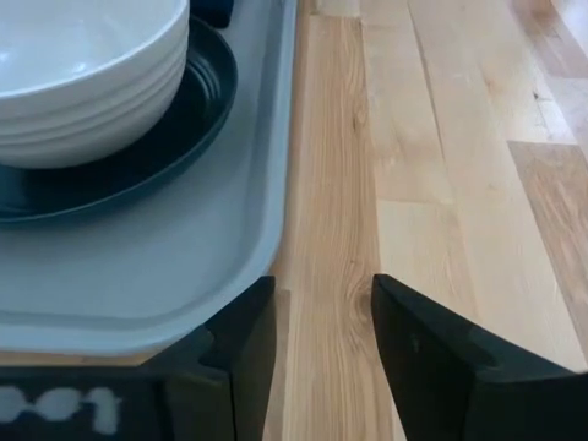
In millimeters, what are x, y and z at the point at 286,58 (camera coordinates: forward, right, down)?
(267, -5, -109)

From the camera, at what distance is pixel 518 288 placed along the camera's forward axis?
192 millimetres

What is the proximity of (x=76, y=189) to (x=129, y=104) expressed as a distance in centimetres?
6.6

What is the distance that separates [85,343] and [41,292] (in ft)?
0.141

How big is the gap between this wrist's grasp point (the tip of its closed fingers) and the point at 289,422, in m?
0.075

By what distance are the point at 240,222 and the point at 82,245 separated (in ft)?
0.262

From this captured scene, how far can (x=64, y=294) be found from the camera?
18.2 centimetres

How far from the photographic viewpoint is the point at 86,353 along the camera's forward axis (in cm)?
15.8

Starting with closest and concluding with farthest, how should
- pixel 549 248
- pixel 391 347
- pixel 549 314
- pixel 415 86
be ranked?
pixel 391 347 < pixel 549 314 < pixel 549 248 < pixel 415 86

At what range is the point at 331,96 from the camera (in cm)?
27.5

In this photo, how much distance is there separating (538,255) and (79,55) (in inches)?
11.41

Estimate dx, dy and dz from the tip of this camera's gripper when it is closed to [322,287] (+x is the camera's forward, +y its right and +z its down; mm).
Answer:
(80, 4, 12)

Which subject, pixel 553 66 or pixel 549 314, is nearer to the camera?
pixel 549 314

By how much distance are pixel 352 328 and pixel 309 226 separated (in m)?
0.059

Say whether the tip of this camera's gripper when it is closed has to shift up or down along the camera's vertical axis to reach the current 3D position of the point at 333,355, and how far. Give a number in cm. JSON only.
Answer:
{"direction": "down", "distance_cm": 3.8}

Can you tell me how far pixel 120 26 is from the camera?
0.237 metres

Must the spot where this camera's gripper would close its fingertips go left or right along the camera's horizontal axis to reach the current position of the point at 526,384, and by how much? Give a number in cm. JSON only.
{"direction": "right", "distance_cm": 1.9}

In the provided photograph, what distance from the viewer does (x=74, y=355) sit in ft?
0.526

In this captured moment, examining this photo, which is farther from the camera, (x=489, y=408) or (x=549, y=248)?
(x=549, y=248)

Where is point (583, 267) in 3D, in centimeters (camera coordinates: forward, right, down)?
(20.0, 14.7, 2.4)

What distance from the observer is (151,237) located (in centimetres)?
20.1

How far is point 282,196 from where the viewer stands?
7.79 inches

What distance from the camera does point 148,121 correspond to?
0.196 metres

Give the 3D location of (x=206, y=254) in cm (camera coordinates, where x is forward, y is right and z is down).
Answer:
(19.6, -4.3, 1.7)

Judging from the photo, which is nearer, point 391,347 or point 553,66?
point 391,347

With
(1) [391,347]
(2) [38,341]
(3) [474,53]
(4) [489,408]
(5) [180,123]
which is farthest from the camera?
(3) [474,53]
